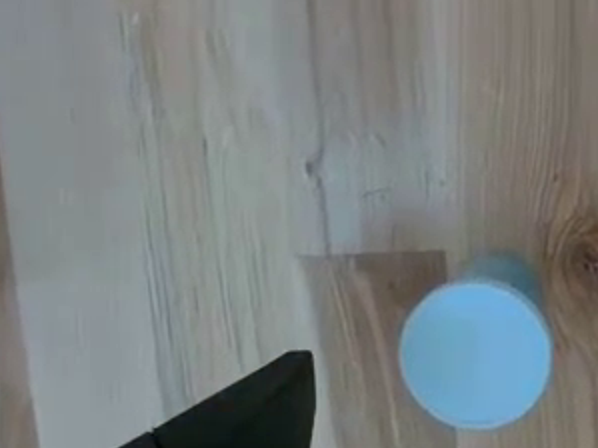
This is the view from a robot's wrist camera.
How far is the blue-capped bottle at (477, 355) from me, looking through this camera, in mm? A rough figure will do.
106
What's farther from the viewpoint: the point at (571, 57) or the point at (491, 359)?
point at (571, 57)
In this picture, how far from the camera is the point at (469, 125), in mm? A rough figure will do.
164
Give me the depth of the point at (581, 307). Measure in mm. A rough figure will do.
157
